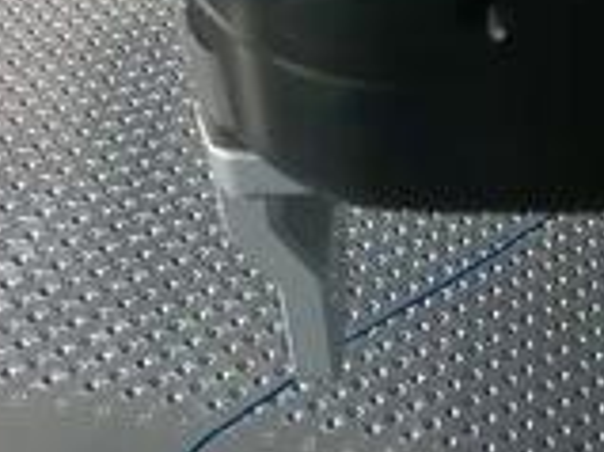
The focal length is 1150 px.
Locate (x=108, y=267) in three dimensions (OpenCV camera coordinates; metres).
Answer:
(-0.105, 0.023, 0.649)

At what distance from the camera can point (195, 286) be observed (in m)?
0.645

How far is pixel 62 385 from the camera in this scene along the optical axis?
1.910ft

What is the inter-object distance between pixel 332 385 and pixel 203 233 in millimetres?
135

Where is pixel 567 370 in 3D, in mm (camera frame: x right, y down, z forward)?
(146, 79, 621)

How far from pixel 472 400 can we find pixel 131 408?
173 millimetres

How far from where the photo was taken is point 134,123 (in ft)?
2.475

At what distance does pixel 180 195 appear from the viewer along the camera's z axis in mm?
704

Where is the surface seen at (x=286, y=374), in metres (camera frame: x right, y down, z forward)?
(-0.008, 0.077, 0.601)

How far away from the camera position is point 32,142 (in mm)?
728

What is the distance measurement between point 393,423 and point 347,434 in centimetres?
2.5

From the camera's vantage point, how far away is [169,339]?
0.611 metres

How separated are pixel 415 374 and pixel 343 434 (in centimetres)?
6.0

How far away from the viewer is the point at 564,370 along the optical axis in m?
0.620

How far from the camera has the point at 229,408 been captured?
0.580 meters

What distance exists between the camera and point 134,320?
0.620m
